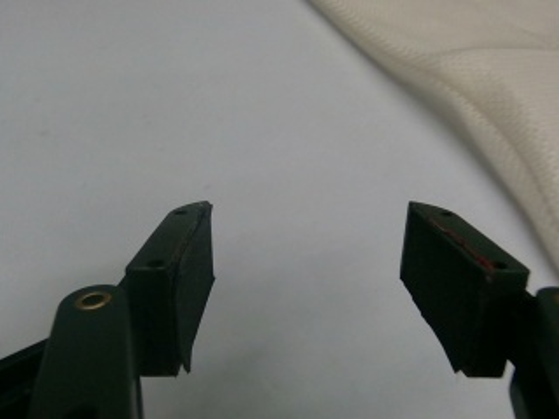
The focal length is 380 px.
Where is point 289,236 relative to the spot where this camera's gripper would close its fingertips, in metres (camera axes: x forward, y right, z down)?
(0.049, -0.003, 0.004)

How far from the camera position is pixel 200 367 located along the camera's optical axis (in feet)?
0.41

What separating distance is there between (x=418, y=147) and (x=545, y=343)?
0.550 feet

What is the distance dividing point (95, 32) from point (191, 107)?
0.09m

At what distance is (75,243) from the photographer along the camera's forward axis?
0.469ft

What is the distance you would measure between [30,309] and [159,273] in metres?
0.09

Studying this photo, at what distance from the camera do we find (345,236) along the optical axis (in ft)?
0.55

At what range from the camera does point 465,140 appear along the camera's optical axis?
22.5 centimetres

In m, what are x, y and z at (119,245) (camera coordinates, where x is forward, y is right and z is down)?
(0.146, -0.062, 0.014)

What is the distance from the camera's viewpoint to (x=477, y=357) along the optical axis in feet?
0.24

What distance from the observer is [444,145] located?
8.63 inches

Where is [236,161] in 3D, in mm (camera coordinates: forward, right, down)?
(185, -21, -23)

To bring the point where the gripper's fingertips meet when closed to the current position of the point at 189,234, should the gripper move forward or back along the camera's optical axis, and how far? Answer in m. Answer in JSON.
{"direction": "back", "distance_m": 0.031}

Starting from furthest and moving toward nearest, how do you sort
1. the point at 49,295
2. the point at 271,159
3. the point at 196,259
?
the point at 271,159
the point at 49,295
the point at 196,259

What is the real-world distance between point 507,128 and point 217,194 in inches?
6.97

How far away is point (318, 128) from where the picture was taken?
21.2cm

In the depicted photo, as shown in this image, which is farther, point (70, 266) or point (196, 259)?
point (70, 266)

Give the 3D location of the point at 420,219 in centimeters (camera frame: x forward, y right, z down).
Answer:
(9.3, 3.4, 0.2)

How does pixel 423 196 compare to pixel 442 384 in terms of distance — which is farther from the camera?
pixel 423 196

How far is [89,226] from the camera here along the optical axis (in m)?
0.15

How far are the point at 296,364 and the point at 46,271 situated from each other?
0.10 m

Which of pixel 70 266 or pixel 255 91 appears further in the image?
pixel 255 91

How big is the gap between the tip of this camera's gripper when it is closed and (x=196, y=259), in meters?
0.04

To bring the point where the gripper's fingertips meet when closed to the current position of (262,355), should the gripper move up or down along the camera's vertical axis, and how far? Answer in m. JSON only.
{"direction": "down", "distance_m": 0.043}

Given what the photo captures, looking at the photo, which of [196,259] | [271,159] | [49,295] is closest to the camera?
[196,259]

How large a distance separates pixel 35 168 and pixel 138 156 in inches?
1.69

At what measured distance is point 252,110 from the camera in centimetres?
21.1
